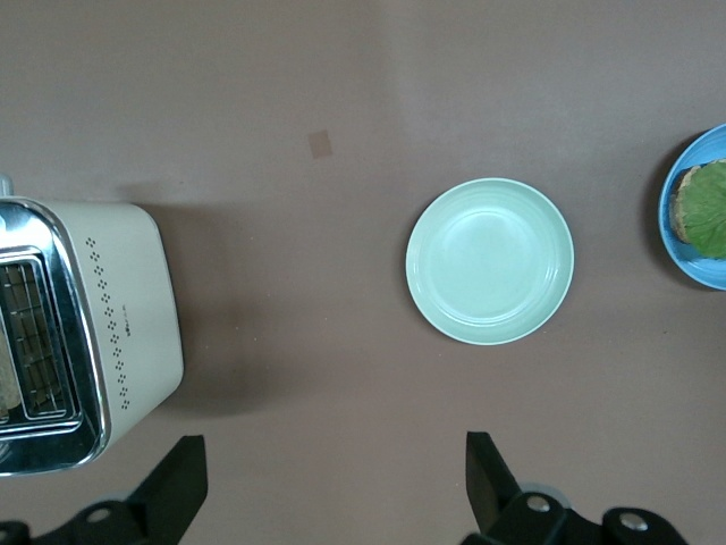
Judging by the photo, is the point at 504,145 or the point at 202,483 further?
the point at 504,145

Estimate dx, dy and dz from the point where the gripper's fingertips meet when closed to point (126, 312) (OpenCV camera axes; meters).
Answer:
(-0.230, -0.027, 0.273)

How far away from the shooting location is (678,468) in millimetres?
576

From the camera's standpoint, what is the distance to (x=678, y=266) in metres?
0.516

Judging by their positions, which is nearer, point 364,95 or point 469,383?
point 364,95

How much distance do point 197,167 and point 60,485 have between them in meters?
0.476

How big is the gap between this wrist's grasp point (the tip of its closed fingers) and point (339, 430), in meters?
0.440

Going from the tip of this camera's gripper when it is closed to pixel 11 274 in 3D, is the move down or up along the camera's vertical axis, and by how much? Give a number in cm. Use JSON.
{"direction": "up", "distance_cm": 6.5}

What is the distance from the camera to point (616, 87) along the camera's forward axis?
0.514m

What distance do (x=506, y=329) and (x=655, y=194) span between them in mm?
243

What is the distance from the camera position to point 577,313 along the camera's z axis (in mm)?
551

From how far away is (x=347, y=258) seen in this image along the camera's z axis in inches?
21.58

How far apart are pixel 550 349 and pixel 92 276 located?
51.8cm

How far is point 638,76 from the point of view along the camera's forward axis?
512 mm

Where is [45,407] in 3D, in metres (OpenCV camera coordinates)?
(-0.290, 0.117, 0.394)

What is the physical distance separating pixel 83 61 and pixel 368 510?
26.49 inches

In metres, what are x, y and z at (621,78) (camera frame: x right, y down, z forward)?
(0.299, -0.233, 0.512)

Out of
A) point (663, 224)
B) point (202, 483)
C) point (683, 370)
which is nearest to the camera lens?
point (202, 483)

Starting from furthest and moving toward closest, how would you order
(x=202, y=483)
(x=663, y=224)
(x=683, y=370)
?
(x=683, y=370) → (x=663, y=224) → (x=202, y=483)

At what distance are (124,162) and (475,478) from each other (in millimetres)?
560

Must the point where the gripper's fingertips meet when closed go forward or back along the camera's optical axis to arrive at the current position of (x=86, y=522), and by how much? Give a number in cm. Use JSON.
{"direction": "back", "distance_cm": 6.4}

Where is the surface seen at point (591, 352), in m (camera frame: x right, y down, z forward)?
(0.287, 0.096, 0.558)

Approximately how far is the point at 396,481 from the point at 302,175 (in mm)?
419

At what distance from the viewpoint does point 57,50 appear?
20.50 inches

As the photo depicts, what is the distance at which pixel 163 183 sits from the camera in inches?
21.25

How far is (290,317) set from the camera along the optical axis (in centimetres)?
56.0
